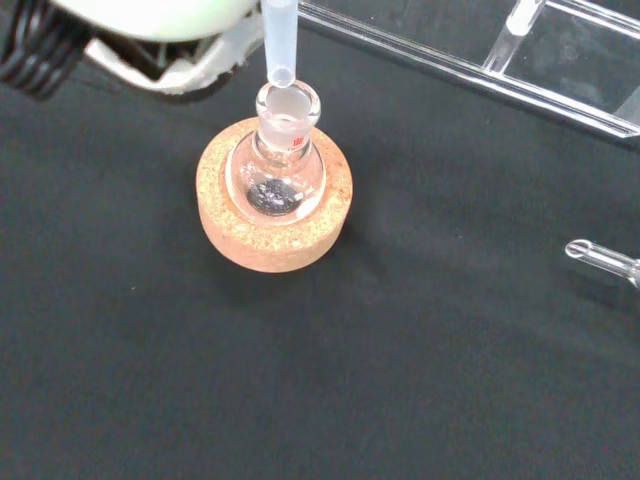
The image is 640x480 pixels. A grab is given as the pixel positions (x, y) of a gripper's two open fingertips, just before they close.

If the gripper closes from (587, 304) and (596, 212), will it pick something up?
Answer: Yes

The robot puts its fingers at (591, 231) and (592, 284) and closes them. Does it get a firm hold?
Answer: Yes

